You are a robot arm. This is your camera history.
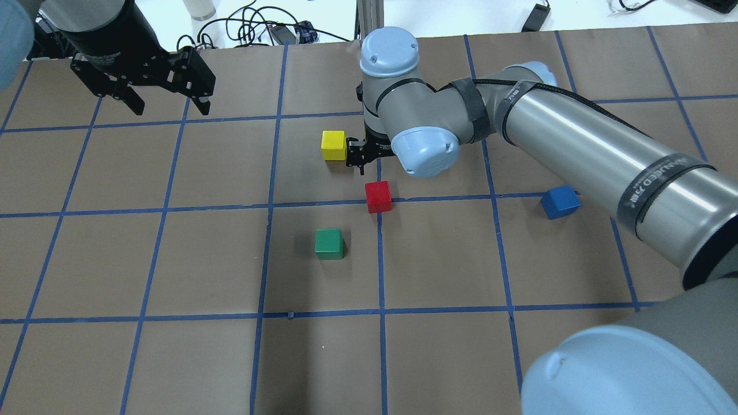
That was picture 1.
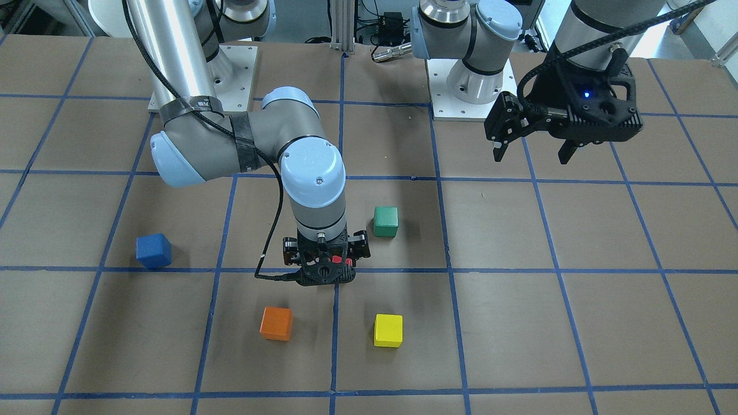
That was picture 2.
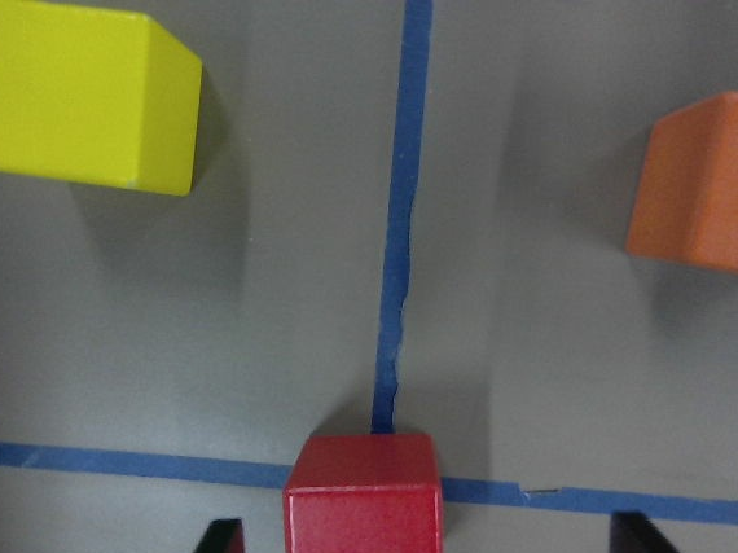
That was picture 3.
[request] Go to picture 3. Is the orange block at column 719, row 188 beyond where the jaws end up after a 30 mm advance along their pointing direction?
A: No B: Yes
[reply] A
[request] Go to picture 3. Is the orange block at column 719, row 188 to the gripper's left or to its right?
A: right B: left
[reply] A
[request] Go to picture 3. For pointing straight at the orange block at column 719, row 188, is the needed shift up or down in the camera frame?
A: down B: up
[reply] B
